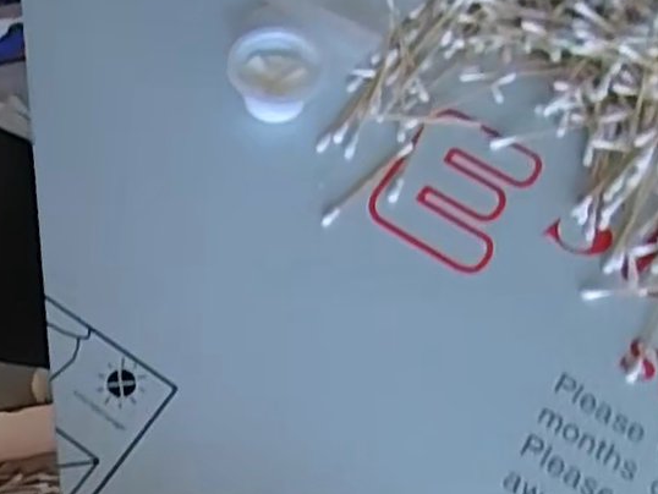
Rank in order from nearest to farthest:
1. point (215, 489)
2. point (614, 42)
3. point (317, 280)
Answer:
point (215, 489), point (317, 280), point (614, 42)

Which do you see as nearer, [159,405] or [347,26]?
[159,405]

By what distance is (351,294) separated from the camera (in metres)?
0.431

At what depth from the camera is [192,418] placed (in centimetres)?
39.1

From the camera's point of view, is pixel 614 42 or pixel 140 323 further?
pixel 614 42

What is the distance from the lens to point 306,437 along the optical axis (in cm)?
40.0

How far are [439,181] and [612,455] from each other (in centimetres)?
16.1

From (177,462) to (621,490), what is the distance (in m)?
0.204

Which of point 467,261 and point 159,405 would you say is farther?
point 467,261

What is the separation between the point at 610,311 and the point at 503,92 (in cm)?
13.7

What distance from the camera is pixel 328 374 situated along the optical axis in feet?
1.353

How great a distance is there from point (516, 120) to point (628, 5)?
0.086 m

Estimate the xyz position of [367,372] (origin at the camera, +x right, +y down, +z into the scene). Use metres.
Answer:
(0.017, 0.061, 0.415)

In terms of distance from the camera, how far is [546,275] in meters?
0.452

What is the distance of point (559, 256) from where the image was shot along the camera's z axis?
0.459 meters

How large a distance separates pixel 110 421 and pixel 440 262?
188 mm

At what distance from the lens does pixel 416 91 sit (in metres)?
0.491

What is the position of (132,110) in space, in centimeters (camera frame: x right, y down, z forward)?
(-11.9, -8.2, 48.9)

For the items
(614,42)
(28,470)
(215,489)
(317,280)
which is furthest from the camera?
(28,470)

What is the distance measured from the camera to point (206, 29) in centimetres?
49.7

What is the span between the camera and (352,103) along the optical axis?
0.481m

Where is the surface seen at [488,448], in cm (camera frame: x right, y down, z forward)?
(7.3, 9.4, 40.6)
